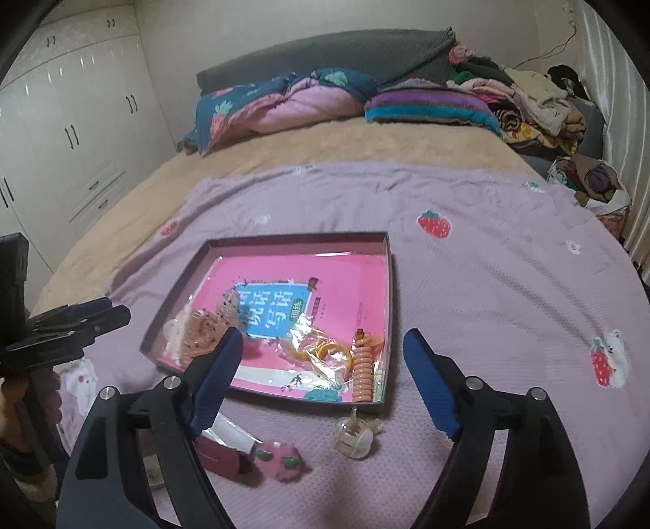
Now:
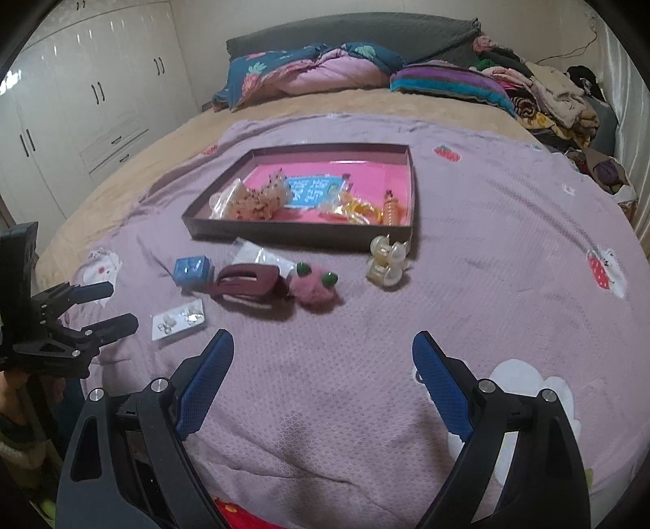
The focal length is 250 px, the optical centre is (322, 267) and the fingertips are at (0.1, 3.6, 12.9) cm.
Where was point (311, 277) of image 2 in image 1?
[273, 462]
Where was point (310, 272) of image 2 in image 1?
[272, 458]
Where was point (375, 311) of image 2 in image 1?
[342, 483]
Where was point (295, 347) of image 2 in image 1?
[268, 513]
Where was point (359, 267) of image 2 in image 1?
[325, 433]
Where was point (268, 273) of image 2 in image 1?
[228, 460]
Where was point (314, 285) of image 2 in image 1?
[277, 470]
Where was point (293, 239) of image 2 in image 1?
[253, 397]
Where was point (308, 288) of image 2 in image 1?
[272, 473]
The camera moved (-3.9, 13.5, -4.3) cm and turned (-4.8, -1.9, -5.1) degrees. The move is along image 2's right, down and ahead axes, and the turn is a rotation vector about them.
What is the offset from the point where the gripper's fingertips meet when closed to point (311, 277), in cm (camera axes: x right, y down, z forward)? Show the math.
Same point in image 1: (273, 462)
Lens distortion: too large to triangulate
Depth ≈ 21.5 cm
Right of the camera = (x - centre x) · depth / focal length = (311 - 322) · 21.5 / 250 = -0.9 cm
Down from the camera = (y - centre y) · depth / focal length = (277 - 267) · 21.5 / 250 = 0.9 cm
Offset = (right, down, depth) - fingertips = (-0.9, 0.9, 21.5) - (0.1, 3.6, 12.9) = (-1.0, -2.7, 8.6) cm
Would the fingertips close on that exact spot? no
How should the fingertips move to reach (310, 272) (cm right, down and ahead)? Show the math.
Same point in image 1: (272, 458)
Lens distortion: too large to triangulate
Depth ≈ 21.7 cm
Right of the camera = (x - centre x) · depth / focal length = (310 - 322) · 21.7 / 250 = -1.0 cm
Down from the camera = (y - centre y) · depth / focal length = (272 - 267) · 21.7 / 250 = 0.4 cm
Offset = (right, down, depth) - fingertips = (-1.0, 0.4, 21.7) - (0.1, 3.6, 12.9) = (-1.1, -3.2, 8.8) cm
Would the fingertips close on that exact spot? no
